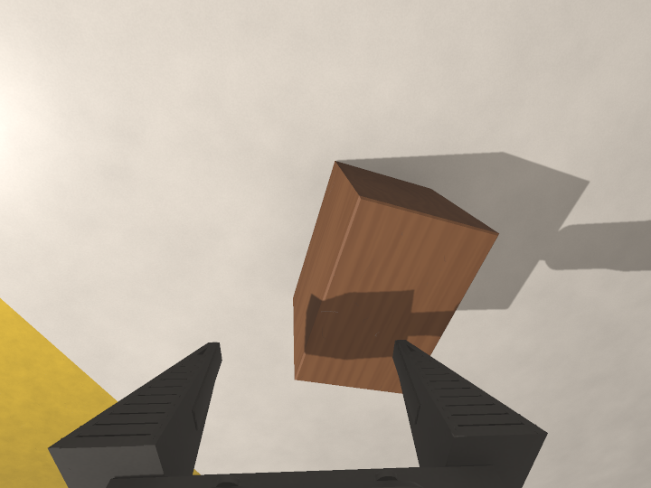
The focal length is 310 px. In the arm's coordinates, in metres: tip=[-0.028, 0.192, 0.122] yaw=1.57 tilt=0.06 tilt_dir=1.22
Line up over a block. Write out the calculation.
Block: pixel (380, 276)
Going straight down, the gripper lands at: (301, 259)
Offset right in the image ≈ 0.028 m
Offset up in the image ≈ 0.025 m, after correcting for the viewing angle (in raw pixels, the point is below the landing spot)
Image right, in the arm's axes = (cos(yaw), sin(yaw)) = (cos(1.57), sin(1.57)) = (0.001, 1.000)
Image up, in the arm's axes = (-sin(yaw), cos(yaw)) = (-1.000, 0.001)
Move = offset right × image right + offset up × image up = 0.028 × (0.001, 1.000) + 0.025 × (-1.000, 0.001) = (-0.025, 0.028) m
Goal = tip + move = (-0.028, 0.192) + (-0.025, 0.028) = (-0.053, 0.220) m
Distance to move = √((-0.025)² + 0.028²) = 0.038 m
Lined up to begin with (within 0.02 m)? 0.038 ≥ 0.02, so no
